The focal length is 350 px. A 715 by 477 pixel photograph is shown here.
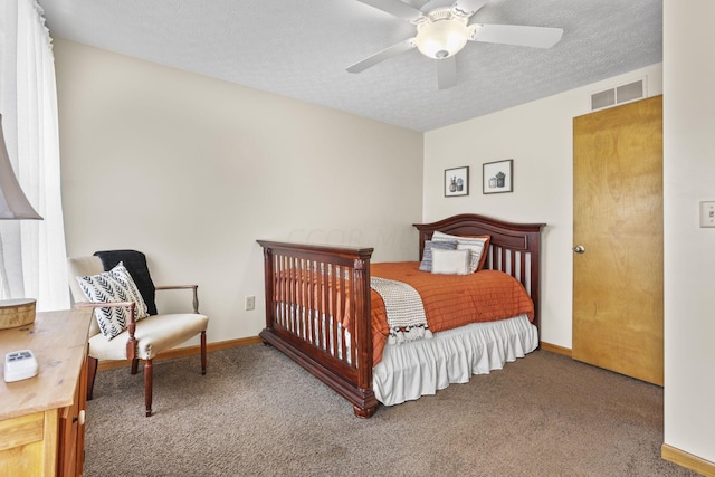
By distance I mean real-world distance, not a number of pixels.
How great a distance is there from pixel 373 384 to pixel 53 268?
203 cm

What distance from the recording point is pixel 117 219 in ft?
8.34

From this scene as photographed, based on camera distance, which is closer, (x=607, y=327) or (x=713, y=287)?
(x=713, y=287)

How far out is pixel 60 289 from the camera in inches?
85.0

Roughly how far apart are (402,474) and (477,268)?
2.03 metres

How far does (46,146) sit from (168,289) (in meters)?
1.19

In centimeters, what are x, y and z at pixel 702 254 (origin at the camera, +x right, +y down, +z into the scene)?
(147, 7, 149)

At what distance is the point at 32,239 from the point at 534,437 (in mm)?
2724

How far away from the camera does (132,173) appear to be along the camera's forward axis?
102 inches

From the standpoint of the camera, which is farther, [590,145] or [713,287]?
[590,145]

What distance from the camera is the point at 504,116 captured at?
11.3 ft

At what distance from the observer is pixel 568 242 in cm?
298

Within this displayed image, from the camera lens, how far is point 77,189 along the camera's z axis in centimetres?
240

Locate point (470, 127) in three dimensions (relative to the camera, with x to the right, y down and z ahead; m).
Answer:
(1.23, -1.20, 3.77)

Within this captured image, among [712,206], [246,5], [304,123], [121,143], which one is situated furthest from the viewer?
[304,123]

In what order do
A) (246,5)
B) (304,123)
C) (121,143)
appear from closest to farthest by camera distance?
(246,5)
(121,143)
(304,123)

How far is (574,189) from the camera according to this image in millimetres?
2865

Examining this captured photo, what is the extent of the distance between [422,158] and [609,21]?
2444 mm

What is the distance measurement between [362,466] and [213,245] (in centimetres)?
209

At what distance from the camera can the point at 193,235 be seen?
2852 millimetres

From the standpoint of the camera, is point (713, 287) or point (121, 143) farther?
point (121, 143)

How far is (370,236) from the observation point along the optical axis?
394 cm

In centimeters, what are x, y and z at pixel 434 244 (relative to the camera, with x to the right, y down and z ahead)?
(76, 6, 346)
